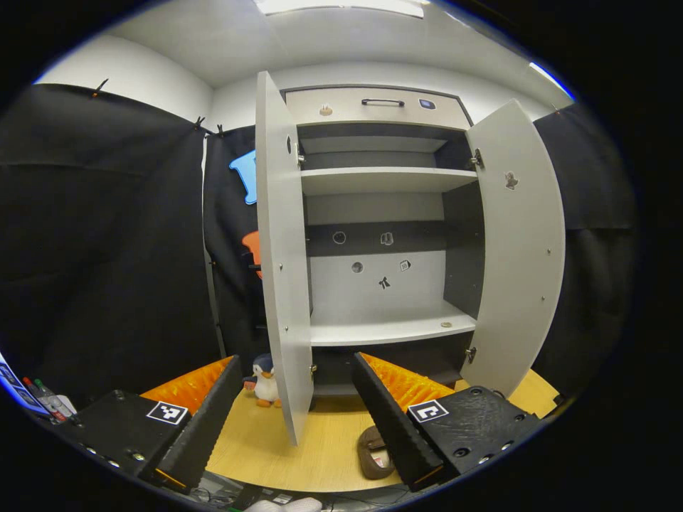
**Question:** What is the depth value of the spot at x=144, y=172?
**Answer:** 57.2 centimetres

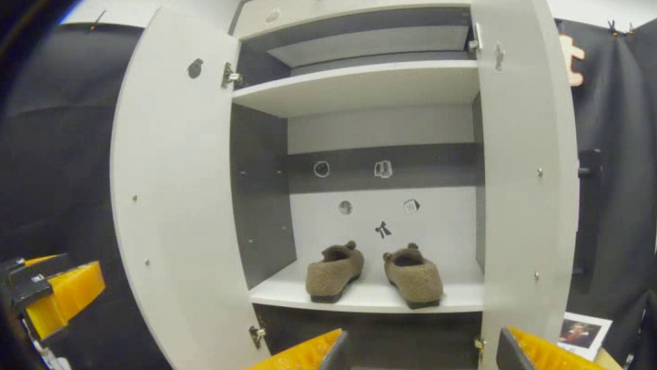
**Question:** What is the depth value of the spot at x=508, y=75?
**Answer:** 25.2 centimetres

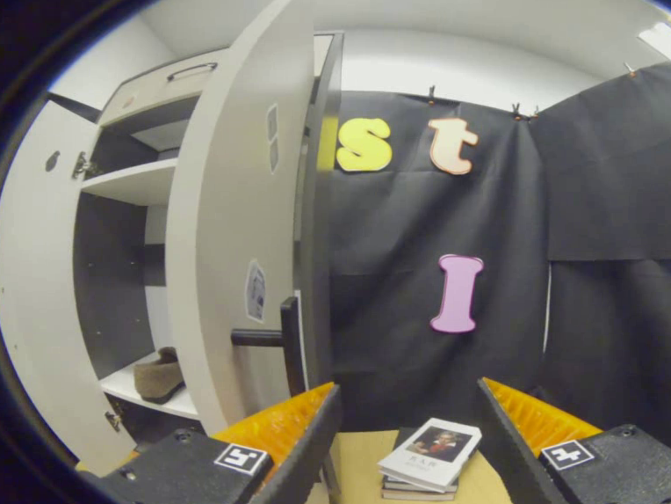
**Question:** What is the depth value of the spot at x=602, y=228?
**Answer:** 51.8 centimetres

